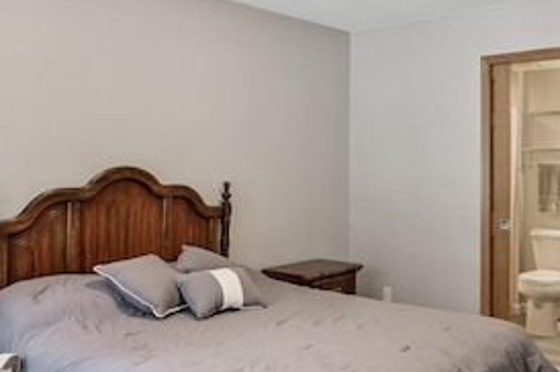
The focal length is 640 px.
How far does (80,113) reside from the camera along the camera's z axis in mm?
3505

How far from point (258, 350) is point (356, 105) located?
10.0ft

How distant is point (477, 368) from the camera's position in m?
2.43

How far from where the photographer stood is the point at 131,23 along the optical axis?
3723mm

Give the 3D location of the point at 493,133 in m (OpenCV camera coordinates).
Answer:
(1.53, -0.38, 4.48)

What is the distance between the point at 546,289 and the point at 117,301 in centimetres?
343

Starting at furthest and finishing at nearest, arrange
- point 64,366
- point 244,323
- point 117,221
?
point 117,221, point 244,323, point 64,366

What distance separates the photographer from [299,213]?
481 cm

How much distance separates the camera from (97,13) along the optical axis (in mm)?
3555

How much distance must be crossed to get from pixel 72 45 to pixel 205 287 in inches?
58.4

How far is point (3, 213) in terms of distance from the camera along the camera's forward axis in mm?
3208

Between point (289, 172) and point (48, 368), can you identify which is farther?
point (289, 172)

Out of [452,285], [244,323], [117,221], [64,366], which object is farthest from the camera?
[452,285]

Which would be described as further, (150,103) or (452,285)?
(452,285)

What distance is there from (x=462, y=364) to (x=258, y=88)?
2.64 meters

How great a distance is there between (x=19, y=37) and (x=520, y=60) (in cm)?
313

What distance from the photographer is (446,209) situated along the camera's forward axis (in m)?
4.68

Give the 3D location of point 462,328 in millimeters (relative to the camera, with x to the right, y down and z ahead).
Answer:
(809, 623, 2793)

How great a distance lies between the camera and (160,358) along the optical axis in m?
2.44

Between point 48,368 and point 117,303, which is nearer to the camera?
point 48,368

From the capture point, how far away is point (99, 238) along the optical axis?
3522 mm

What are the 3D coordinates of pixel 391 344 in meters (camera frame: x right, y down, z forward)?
(0.46, 0.64, 2.60)

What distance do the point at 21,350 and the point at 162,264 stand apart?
83cm
